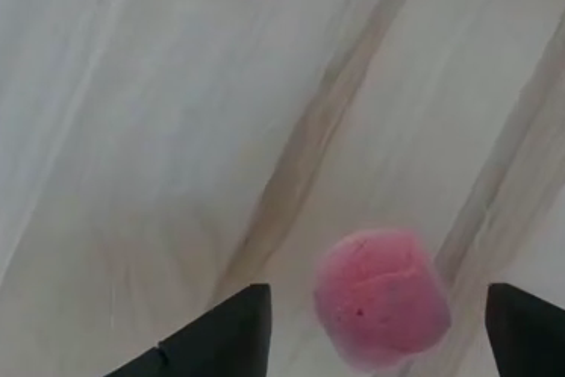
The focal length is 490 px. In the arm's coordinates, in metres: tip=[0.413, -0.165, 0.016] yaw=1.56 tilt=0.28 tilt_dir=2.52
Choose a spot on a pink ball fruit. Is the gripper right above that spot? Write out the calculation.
Pink ball fruit: at (380, 295)
Going straight down, the gripper lands at: (381, 306)
Gap right in the picture: about 0.000 m
Gap up in the picture: about 0.002 m
Picture right, in the arm's axes = (cos(yaw), sin(yaw)) = (cos(1.56), sin(1.56)) = (0.011, 1.000)
Picture up, in the arm's axes = (-sin(yaw), cos(yaw)) = (-1.000, 0.011)
Move = gap right * picture right + gap up * picture up = 0.000 * (0.011, 1.000) + 0.002 * (-1.000, 0.011) = (-0.002, 0.000) m
Goal = tip + move = (0.413, -0.165) + (-0.002, 0.000) = (0.411, -0.165) m
Length of the move = sqrt((-0.002)^2 + 0.000^2) = 0.002 m
Lined up (within 0.02 m)? 0.002 < 0.02, so yes
